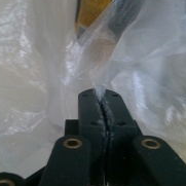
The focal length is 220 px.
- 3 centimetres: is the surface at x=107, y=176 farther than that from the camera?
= yes
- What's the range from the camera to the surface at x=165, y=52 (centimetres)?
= 20.2
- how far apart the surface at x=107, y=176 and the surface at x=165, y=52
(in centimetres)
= 14.9
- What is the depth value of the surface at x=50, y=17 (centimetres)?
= 20.4
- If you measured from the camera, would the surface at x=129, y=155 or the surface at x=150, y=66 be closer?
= surface at x=129, y=155
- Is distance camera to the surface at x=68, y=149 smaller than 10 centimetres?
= yes
